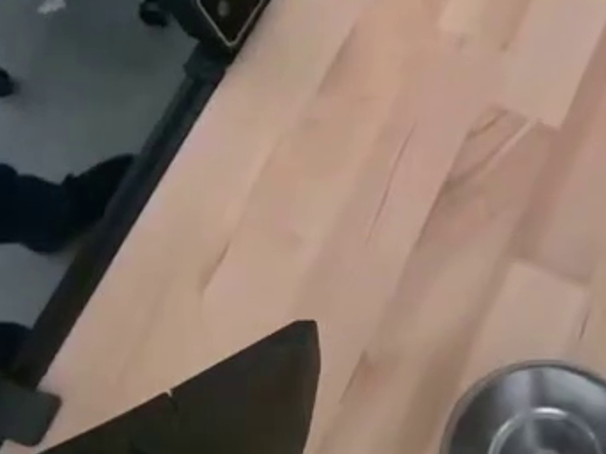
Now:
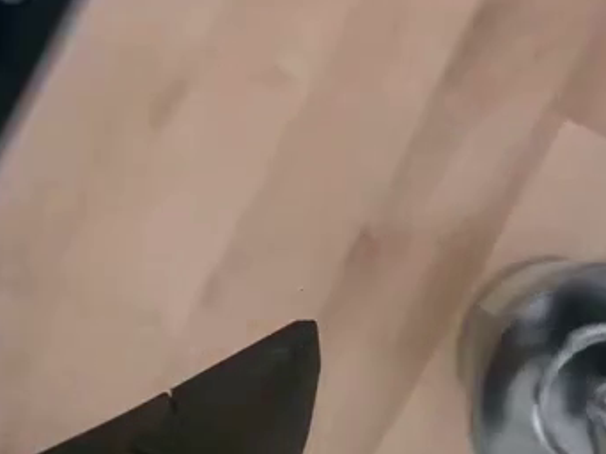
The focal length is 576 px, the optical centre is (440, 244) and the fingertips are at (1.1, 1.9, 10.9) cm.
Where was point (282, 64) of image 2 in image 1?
[296, 230]
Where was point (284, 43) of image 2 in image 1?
[298, 215]
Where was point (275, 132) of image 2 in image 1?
[292, 282]
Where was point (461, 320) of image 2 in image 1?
[444, 426]
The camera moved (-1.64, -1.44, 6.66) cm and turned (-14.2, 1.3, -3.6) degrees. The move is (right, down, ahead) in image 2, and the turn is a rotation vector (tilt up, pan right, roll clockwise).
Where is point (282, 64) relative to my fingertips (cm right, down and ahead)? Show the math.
Same point in image 1: (296, 230)
Lens distortion: small
Without the rotation = (296, 230) rotated by (14.2, -1.3, 3.6) degrees = (282, 73)
Disparity in y = 73 − 64 = 9 px, too small to triangulate
Estimated depth ≈ 24.4 cm
Right of the camera = (x − centre x) × depth ÷ focal length = (282 − 440) × 24.4 ÷ 576 = -6.7 cm
Down from the camera = (y − centre y) × depth ÷ focal length = (64 − 244) × 24.4 ÷ 576 = -7.6 cm
Offset = (right, down, depth) − fingertips = (-6.7, -7.6, 24.4) − (1.1, 1.9, 10.9) = (-7.8, -9.5, 13.5) cm
Between the fingers? no
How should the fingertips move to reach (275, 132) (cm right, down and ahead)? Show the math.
Same point in image 1: (292, 282)
Lens distortion: small
Without the rotation = (292, 282) rotated by (14.2, -1.3, 3.6) degrees = (278, 128)
Disparity in y = 128 − 132 = -4 px, too small to triangulate
Estimated depth ≈ 24.4 cm
Right of the camera = (x − centre x) × depth ÷ focal length = (275 − 440) × 24.4 ÷ 576 = -7.0 cm
Down from the camera = (y − centre y) × depth ÷ focal length = (132 − 244) × 24.4 ÷ 576 = -4.7 cm
Offset = (right, down, depth) − fingertips = (-7.0, -4.7, 24.4) − (1.1, 1.9, 10.9) = (-8.1, -6.6, 13.5) cm
Between the fingers? no
